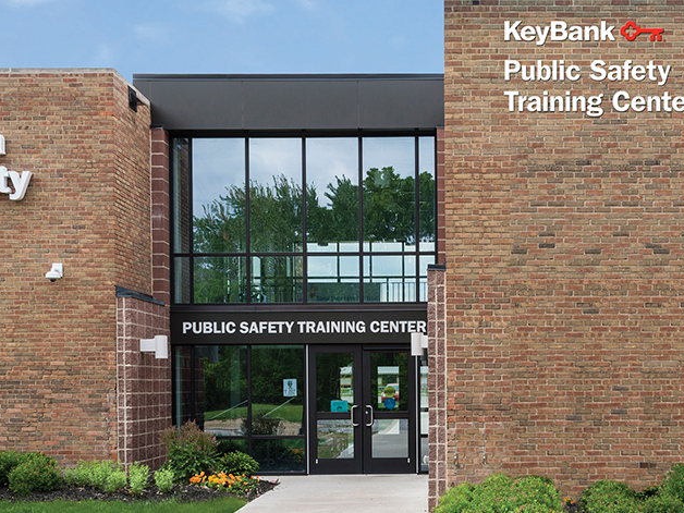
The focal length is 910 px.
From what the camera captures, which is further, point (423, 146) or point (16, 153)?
point (423, 146)

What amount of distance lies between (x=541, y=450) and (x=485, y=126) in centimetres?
394

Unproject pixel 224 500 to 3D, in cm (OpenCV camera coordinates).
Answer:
(-156, 326, 1206)

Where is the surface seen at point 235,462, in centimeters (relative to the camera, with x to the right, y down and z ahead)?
(-164, 317, 1393)

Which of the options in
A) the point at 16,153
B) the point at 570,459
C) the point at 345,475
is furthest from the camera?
the point at 345,475

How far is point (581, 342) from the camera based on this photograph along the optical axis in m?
11.2

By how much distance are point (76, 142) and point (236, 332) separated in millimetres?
4361

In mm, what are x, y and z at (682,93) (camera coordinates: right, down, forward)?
(4133, -1995, 11538)

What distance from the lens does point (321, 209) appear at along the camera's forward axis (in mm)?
16068

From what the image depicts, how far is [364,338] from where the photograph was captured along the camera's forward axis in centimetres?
1572

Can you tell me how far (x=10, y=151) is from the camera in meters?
13.1

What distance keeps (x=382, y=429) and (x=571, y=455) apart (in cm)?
509

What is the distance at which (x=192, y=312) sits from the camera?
610 inches

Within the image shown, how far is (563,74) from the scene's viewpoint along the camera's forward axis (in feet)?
37.5

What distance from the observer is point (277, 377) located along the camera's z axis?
15675 millimetres

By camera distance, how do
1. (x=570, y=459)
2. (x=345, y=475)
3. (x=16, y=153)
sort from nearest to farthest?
(x=570, y=459), (x=16, y=153), (x=345, y=475)

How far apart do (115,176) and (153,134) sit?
1965mm

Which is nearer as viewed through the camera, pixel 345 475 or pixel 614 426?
pixel 614 426

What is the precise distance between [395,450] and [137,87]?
7.62m

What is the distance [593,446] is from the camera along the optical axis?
1114cm

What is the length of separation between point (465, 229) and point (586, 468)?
3.18m

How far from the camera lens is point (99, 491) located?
1228cm

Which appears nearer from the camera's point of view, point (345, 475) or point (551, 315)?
point (551, 315)
